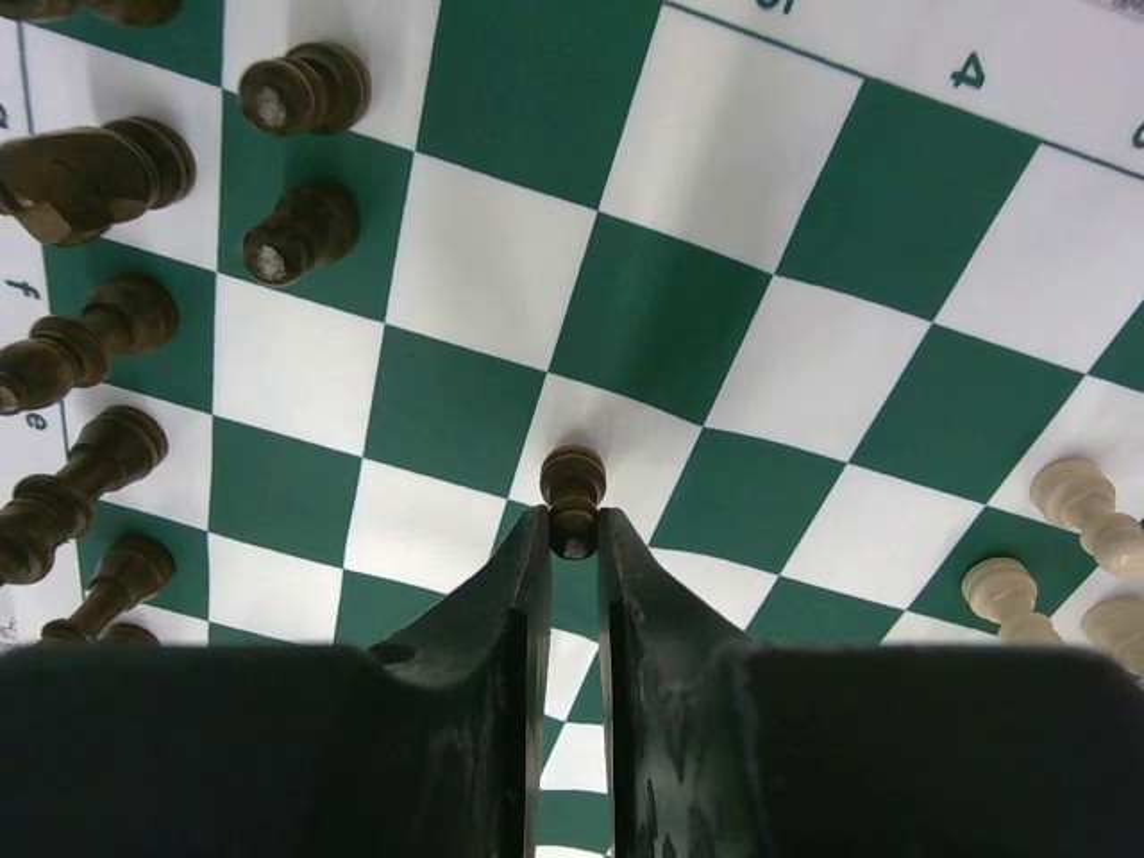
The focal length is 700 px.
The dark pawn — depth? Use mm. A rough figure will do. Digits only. 154
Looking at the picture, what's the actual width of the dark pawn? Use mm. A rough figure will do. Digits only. 12
